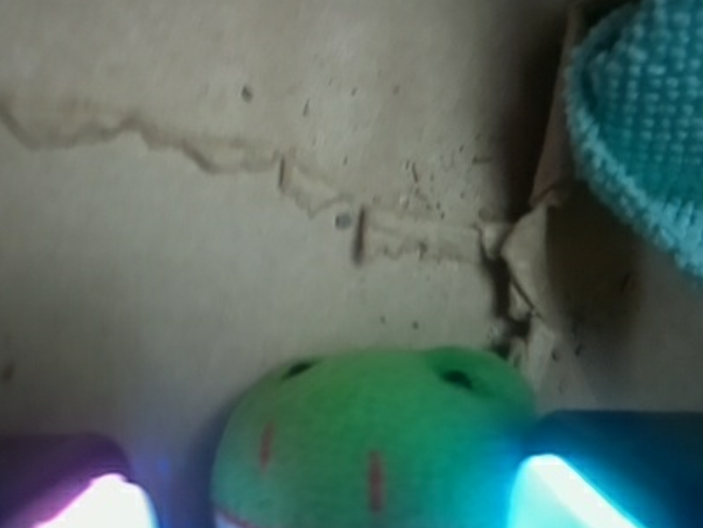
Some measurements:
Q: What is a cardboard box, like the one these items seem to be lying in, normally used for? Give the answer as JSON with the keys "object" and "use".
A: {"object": "cardboard box", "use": "storing or shipping things"}
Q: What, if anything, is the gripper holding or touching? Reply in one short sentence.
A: It seems to have a rounded green toy-like object between its fingers, though whether it's actually gripping it isn't clear.
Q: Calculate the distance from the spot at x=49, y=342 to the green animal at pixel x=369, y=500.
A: 4.3 cm.
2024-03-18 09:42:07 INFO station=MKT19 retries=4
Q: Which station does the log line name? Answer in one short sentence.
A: The log line names station MKT19.
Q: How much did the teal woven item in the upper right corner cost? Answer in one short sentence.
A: The photo can't show what the teal woven item cost, so I can't tell.
